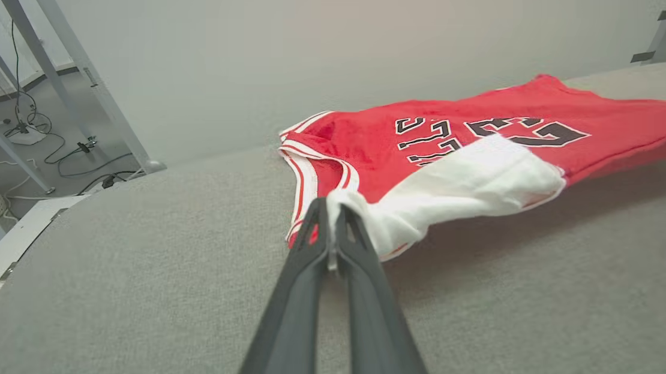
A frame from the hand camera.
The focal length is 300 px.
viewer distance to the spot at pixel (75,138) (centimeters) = 139
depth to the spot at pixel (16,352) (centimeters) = 21
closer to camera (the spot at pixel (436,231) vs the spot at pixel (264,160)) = spot at pixel (436,231)
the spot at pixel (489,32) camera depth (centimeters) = 57
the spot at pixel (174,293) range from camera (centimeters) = 23
